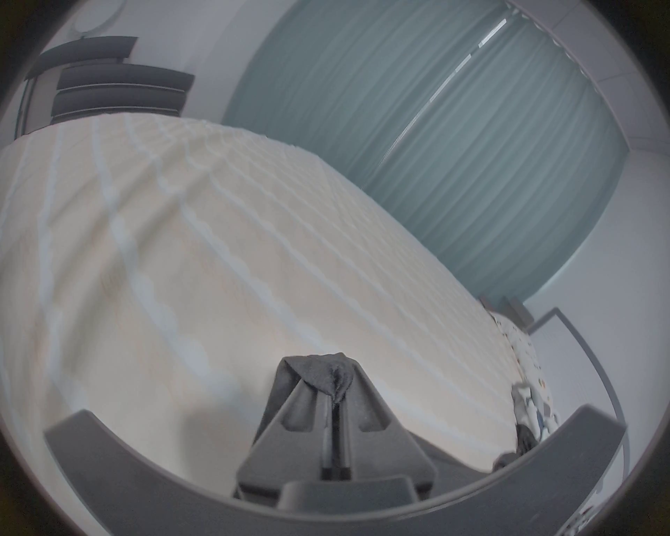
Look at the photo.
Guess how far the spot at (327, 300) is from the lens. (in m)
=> 0.196
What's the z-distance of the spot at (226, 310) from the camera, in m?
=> 0.121
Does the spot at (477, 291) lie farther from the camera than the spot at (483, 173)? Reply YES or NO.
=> YES
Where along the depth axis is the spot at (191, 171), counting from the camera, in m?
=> 0.193
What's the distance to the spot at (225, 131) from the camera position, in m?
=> 0.391
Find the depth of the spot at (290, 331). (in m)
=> 0.143
